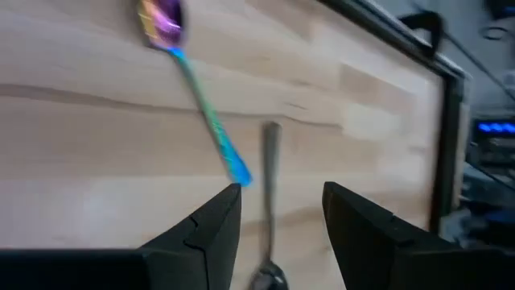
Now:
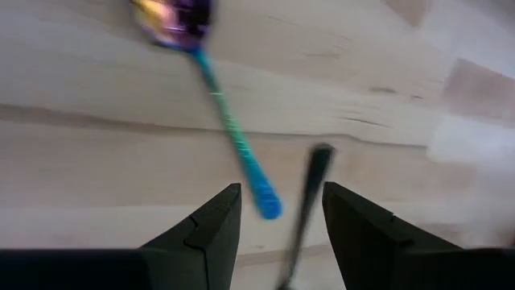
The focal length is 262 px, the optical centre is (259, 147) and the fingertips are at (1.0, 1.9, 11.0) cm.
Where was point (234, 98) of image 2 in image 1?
[207, 87]
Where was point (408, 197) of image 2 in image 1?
[341, 167]
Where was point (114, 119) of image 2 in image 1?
[117, 100]
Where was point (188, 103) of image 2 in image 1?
[173, 89]
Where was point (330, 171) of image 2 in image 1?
[279, 144]
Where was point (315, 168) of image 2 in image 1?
[269, 142]
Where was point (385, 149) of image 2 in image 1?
[313, 127]
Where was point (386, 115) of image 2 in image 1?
[308, 101]
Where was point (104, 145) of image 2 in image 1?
[108, 121]
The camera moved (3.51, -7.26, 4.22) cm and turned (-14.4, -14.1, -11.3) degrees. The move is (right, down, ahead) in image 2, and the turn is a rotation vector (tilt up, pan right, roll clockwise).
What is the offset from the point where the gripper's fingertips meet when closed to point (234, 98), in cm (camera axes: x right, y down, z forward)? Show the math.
In image 1: (207, 87)
Lens distortion: small
Corrected for the turn = (207, 87) rotated by (14.4, 14.1, 11.3) degrees = (291, 10)
Parallax in y = 10 - 98 = -88 px
Pixels from centre = 10 - 147 = -137 px
Depth = (focal length · move down - pixels from centre · move ahead) / parallax = (262 · (-7.26) - (-137) · 4.22) / (-88) = (-1902.12 - (-578.14)) / (-88) = -1323.98 / (-88) = 15.0 cm
Right of the camera = (x - centre x) · depth / focal length = (234 - 259) · 15.0 / 262 = -1.4 cm
Down from the camera = (y - centre y) · depth / focal length = (98 - 147) · 15.0 / 262 = -2.8 cm
From the fingertips = (right, down, depth) - fingertips = (-1.4, -2.8, 15.0) - (1.0, 1.9, 11.0) = (-2.4, -4.7, 4.0) cm
Between the fingers? no
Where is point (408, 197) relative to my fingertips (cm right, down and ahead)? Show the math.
In image 1: (341, 167)
Lens distortion: small
Corrected for the turn = (341, 167) rotated by (14.4, 14.1, 11.3) degrees = (420, 124)
Parallax in y = 124 - 197 = -73 px
Pixels from centre = 124 - 147 = -23 px
Depth = (focal length · move down - pixels from centre · move ahead) / parallax = (262 · (-7.26) - (-23) · 4.22) / (-73) = (-1902.12 - (-97.06)) / (-73) = -1805.06 / (-73) = 24.7 cm
Right of the camera ≈ 14.2 cm
Down from the camera ≈ 4.8 cm
From the fingertips = (right, down, depth) - fingertips = (14.2, 4.8, 24.7) - (1.0, 1.9, 11.0) = (13.2, 2.9, 13.7) cm
Between the fingers? no
